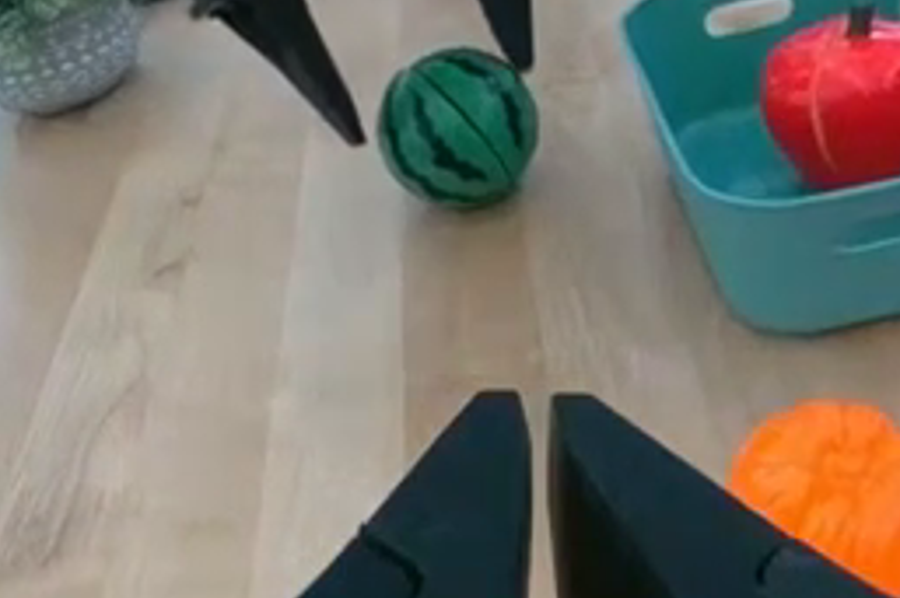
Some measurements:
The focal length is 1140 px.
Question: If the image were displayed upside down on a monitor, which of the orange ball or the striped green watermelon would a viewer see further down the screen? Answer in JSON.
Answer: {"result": "the striped green watermelon"}

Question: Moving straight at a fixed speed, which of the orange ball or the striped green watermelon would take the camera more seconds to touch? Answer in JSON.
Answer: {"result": "the striped green watermelon"}

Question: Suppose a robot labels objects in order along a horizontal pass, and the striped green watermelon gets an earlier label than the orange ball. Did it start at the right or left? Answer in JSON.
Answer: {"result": "left"}

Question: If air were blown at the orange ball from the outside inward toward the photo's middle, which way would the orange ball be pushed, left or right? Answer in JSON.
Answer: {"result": "left"}

